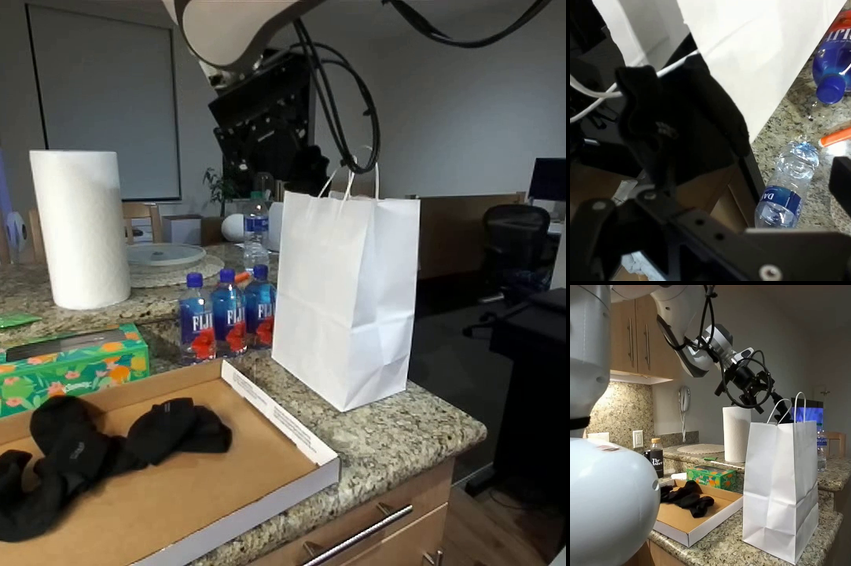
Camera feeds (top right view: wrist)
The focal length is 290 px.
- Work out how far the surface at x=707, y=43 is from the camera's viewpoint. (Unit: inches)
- roughly 7.1in
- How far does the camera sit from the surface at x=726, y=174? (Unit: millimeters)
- roughly 2174mm
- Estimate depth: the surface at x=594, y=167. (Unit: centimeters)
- roughly 361.3cm
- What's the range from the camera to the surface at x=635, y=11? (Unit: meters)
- roughly 0.240m
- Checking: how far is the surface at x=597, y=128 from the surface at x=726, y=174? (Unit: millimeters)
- roughly 1668mm
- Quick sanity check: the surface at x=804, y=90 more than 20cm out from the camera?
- yes
